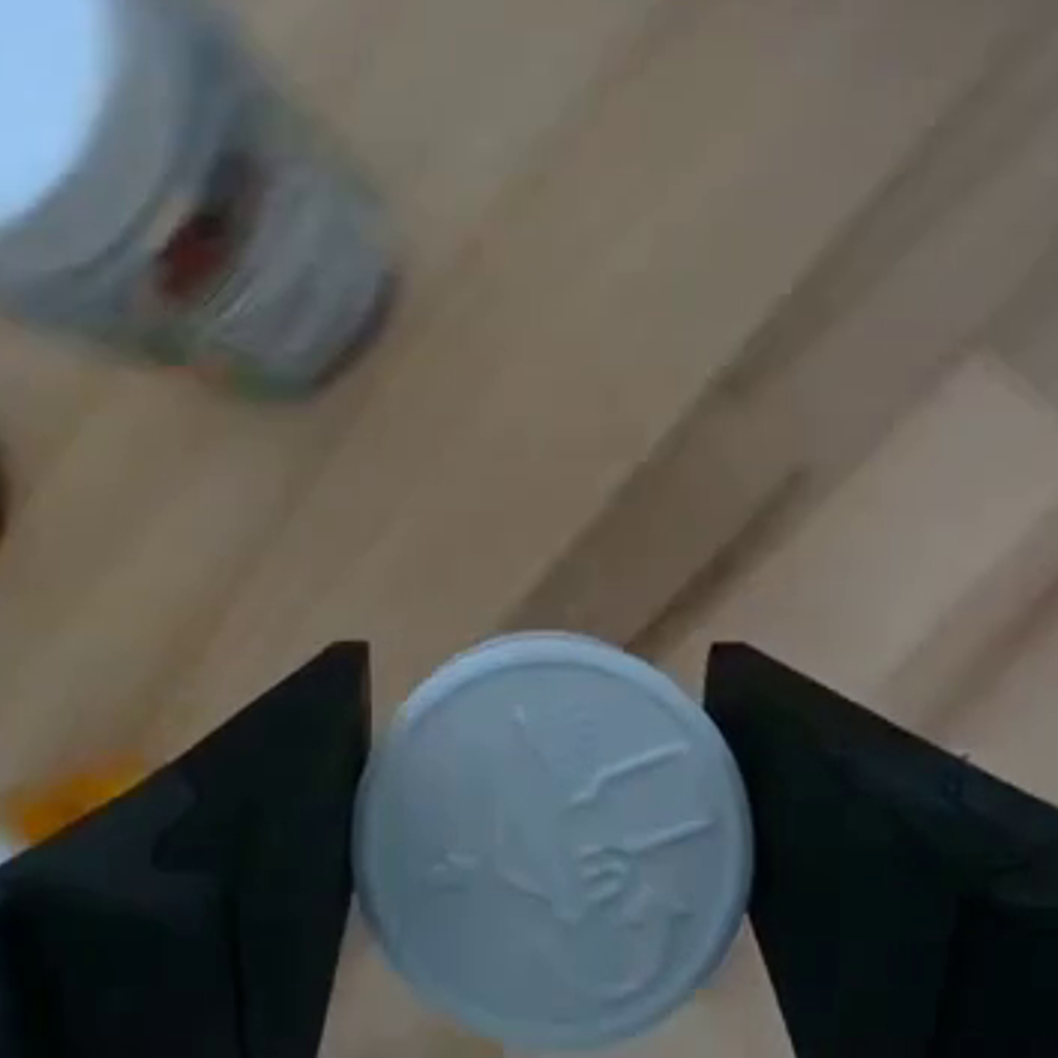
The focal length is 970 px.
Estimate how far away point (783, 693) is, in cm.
9.1
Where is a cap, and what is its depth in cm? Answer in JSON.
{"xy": [552, 807], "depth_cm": 9.0}
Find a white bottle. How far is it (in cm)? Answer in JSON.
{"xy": [52, 133], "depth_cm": 12.6}
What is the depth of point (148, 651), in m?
0.248
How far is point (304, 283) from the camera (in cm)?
18.0
